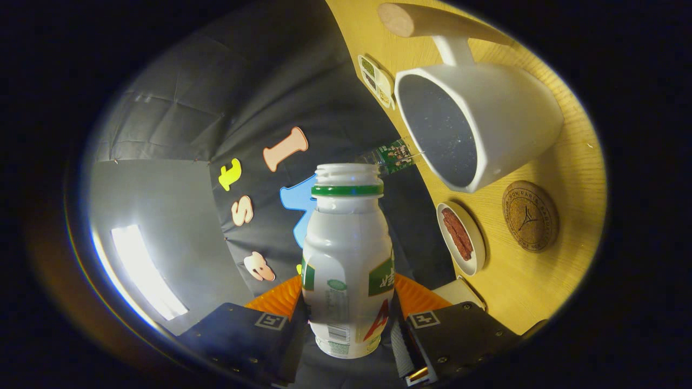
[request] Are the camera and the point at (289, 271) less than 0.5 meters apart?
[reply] No.
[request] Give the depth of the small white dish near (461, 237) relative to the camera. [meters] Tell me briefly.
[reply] Looks like 0.275 meters.
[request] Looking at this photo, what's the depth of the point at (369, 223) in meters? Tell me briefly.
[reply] About 0.087 meters.
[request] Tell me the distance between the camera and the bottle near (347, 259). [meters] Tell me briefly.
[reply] Approximately 0.080 meters.
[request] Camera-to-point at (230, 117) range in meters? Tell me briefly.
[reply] 0.727 meters or so.
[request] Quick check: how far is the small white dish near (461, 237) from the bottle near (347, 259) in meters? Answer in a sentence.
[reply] The distance is about 0.286 meters.
